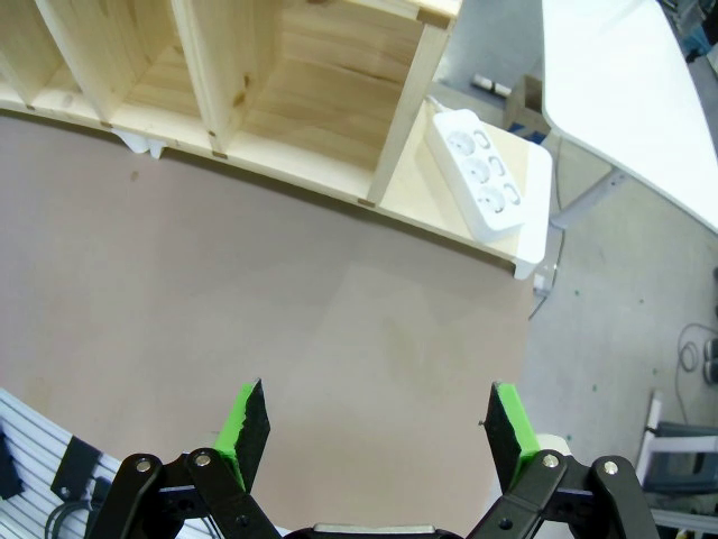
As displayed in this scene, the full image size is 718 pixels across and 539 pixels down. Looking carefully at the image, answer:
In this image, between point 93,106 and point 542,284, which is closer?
point 93,106

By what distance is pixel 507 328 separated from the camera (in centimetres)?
52.2

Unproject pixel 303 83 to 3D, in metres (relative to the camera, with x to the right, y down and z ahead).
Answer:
(-0.076, -0.263, 0.503)

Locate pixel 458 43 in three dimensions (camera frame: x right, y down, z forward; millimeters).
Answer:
(541, -1295, 1936)

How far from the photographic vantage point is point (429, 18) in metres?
0.219

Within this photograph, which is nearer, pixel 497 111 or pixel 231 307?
pixel 231 307

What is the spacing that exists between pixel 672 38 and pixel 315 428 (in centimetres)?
166.8

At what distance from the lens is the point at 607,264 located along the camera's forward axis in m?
1.672

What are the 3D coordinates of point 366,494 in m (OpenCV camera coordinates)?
(0.008, 0.255, 0.438)

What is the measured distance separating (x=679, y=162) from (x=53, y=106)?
1256mm

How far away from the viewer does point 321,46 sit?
47.9 centimetres

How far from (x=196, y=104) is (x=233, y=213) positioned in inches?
6.21

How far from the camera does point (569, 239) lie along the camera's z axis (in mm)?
1671

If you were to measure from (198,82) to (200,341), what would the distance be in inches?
11.54

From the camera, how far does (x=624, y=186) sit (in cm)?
183.3

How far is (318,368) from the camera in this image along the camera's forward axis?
0.473m

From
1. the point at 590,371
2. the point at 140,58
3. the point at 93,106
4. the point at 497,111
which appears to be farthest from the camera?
the point at 497,111

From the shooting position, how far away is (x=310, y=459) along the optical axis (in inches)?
17.37

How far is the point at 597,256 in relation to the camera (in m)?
1.673

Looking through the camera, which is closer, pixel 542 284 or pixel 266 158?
pixel 266 158

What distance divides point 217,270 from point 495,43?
2.228 m

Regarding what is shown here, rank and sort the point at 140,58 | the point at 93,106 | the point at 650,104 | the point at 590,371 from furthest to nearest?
the point at 590,371, the point at 650,104, the point at 140,58, the point at 93,106

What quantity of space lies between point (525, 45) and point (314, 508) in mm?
2536
